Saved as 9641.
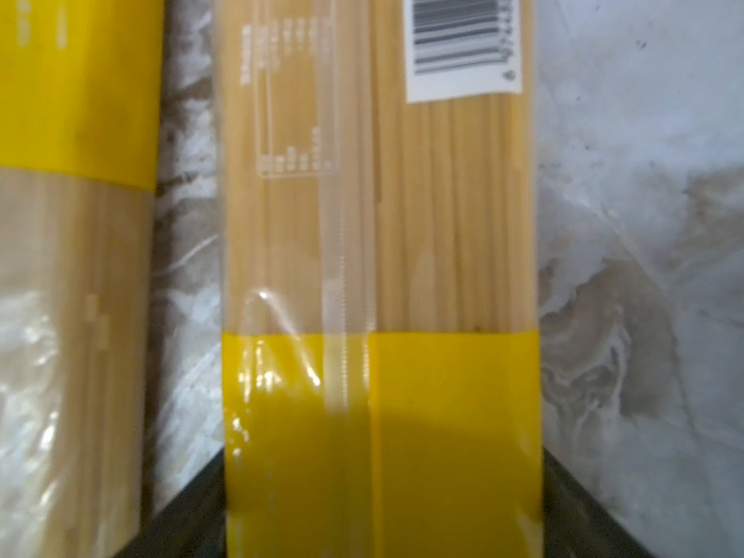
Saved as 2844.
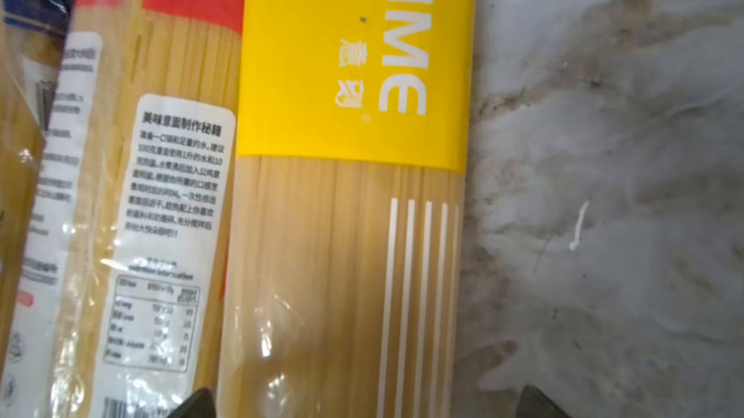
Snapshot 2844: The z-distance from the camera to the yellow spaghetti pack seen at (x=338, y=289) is 98 millimetres.
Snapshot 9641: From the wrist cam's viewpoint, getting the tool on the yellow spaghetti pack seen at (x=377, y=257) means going up.
